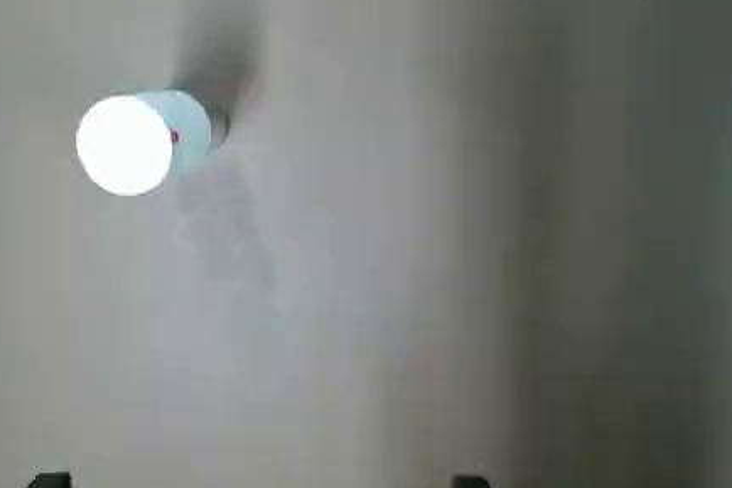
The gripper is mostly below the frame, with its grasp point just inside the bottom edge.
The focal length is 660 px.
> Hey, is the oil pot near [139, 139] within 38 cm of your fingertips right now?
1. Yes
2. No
1
